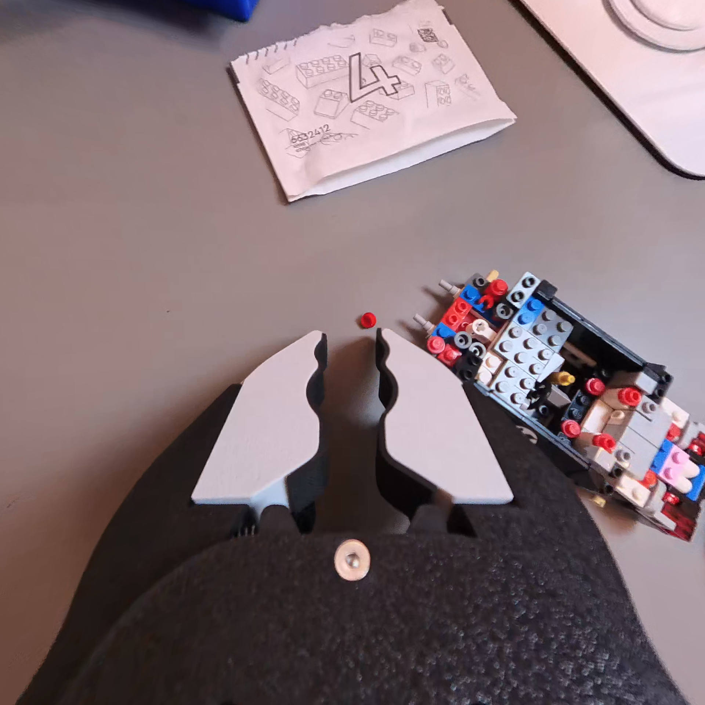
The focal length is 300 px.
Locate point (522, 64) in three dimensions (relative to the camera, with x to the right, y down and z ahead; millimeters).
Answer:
(107, -182, 186)

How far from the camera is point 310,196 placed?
16.2 centimetres

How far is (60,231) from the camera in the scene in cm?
15.1

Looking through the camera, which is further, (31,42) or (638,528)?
(31,42)

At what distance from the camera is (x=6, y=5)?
171 millimetres

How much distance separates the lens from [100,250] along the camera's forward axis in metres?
0.15

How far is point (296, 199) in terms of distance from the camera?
0.16 meters

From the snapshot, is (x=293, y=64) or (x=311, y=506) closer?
(x=311, y=506)

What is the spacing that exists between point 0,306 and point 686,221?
1.216ft

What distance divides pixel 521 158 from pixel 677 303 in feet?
0.39

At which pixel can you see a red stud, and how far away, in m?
[368, 320], 0.149 m

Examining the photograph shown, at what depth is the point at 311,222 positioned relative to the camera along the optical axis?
16.0 cm

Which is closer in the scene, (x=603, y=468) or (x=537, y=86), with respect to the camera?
(x=603, y=468)

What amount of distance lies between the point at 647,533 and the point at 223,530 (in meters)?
0.19

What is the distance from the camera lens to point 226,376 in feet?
0.47

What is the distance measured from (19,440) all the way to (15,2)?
250mm

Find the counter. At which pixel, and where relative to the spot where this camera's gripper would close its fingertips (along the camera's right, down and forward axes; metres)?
(133, 248), offset (-0.112, -0.045, 0.007)

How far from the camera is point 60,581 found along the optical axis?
0.12 m

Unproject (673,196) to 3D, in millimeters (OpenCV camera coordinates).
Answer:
(192, -93, 176)

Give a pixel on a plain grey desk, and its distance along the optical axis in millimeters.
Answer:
[160,213], 156 millimeters
